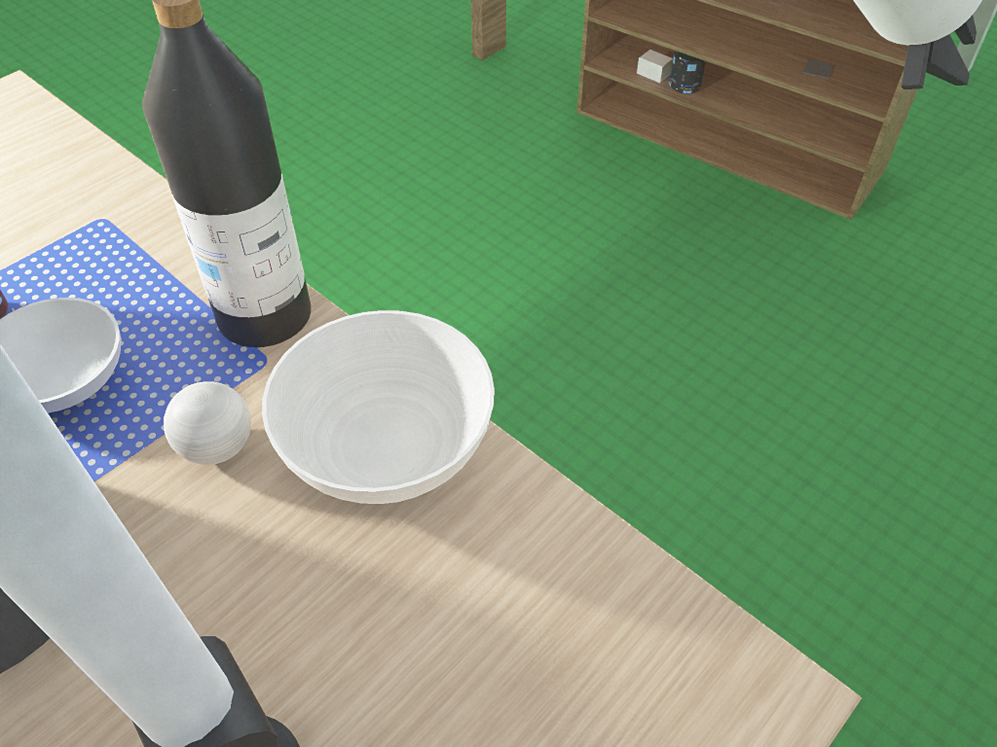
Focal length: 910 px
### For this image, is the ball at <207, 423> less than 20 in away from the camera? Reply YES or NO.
NO

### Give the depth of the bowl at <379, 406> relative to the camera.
approximately 30.8 in

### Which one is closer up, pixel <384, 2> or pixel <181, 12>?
pixel <181, 12>

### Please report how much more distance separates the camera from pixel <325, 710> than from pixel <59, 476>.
approximately 12.8 in

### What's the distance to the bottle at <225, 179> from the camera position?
approximately 27.1 in

